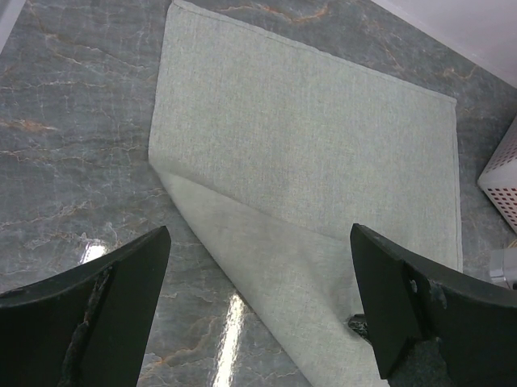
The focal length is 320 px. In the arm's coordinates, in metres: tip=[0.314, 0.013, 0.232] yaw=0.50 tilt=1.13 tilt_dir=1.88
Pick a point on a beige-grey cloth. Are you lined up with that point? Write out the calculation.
Beige-grey cloth: at (284, 144)
Where the gripper would land if lowered straight down: (189, 251)
Error right in the image ≈ 0.117 m
Error up in the image ≈ 0.140 m
Image right, in the arm's axes = (cos(yaw), sin(yaw)) = (cos(0.50), sin(0.50)) = (0.878, 0.479)
Image up, in the arm's axes = (-sin(yaw), cos(yaw)) = (-0.479, 0.878)
Move = error right × image right + error up × image up = 0.117 × (0.878, 0.479) + 0.140 × (-0.479, 0.878) = (0.036, 0.179) m
Goal = tip + move = (0.314, 0.013) + (0.036, 0.179) = (0.350, 0.192) m
Length of the move = √(0.036² + 0.179²) = 0.183 m
Lined up (within 0.02 m)? 0.183 ≥ 0.02, so no
